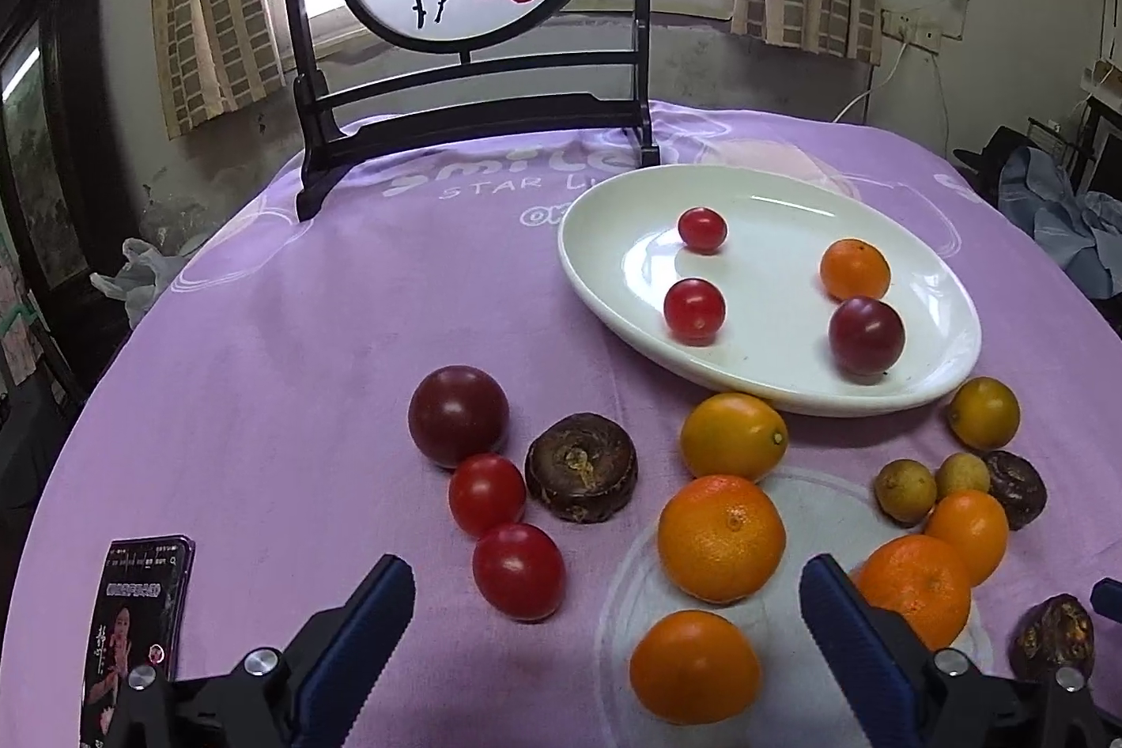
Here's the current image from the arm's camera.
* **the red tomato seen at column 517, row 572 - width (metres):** 0.03
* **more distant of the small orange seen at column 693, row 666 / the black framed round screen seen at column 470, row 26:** black framed round screen
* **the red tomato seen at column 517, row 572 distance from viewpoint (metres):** 0.14
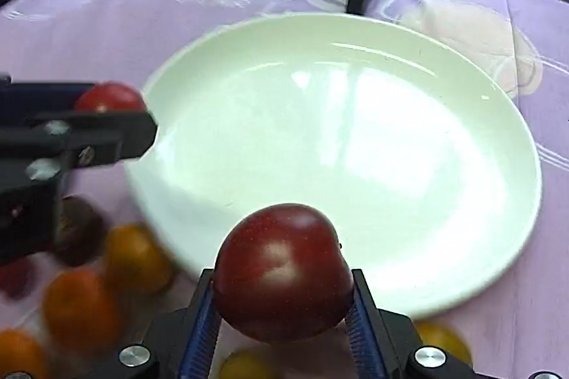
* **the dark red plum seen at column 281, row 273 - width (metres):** 0.04
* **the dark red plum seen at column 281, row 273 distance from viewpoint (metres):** 0.10
